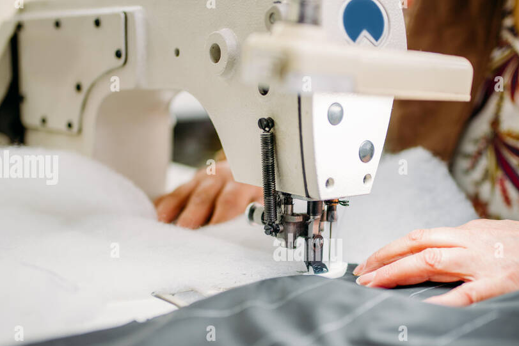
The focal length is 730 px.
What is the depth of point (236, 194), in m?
0.643
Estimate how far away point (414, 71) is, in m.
0.362
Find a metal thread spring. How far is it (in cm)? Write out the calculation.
Position in the image: (269, 176)
Edges: (266, 118), (271, 235)
Size in pixels = √((271 - 266)² + (235 - 118)²) = 117 px
Physical size ≈ 7.5 cm
Distance = focal length × physical size / size in pixels = 730 × 7.5 / 117 = 46.8 cm
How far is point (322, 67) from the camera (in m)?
0.334
